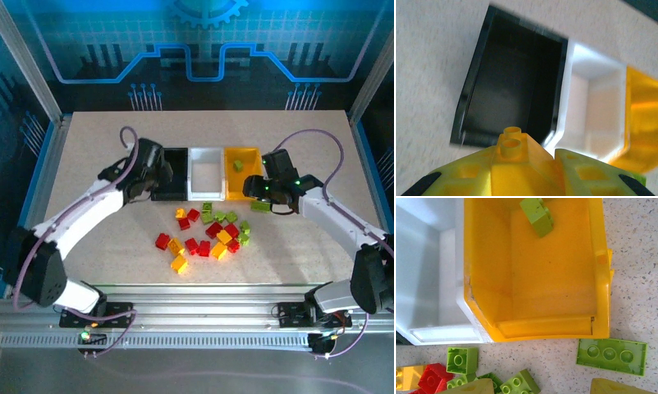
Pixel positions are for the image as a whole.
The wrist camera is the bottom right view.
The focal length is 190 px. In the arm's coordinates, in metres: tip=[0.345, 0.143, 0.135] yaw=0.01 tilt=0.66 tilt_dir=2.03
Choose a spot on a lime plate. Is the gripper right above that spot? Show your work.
Lime plate: pixel (611, 355)
Going straight down, the gripper lands at: (576, 363)
Error right in the image ≈ 0.035 m
Error up in the image ≈ 0.008 m
Image right, in the arm's axes = (cos(yaw), sin(yaw)) = (cos(0.01), sin(0.01)) = (1.000, 0.010)
Image up, in the arm's axes = (-sin(yaw), cos(yaw)) = (-0.010, 1.000)
Move = error right × image right + error up × image up = 0.035 × (1.000, 0.010) + 0.008 × (-0.010, 1.000) = (0.035, 0.008) m
Goal = tip + move = (0.345, 0.143) + (0.035, 0.008) = (0.380, 0.151) m
Length of the move = √(0.035² + 0.008²) = 0.036 m
Lined up (within 0.02 m)? 0.036 ≥ 0.02, so no
